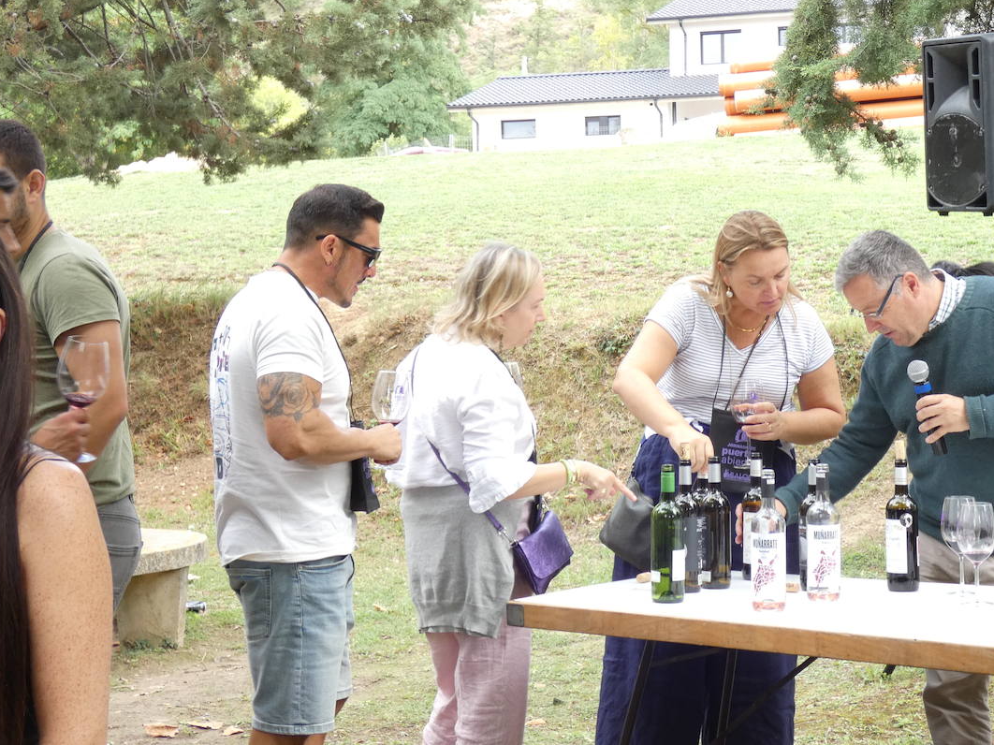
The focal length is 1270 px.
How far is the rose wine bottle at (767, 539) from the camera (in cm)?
310.4
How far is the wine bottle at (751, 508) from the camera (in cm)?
346.3
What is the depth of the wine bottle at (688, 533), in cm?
340.4
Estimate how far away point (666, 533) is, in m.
3.250
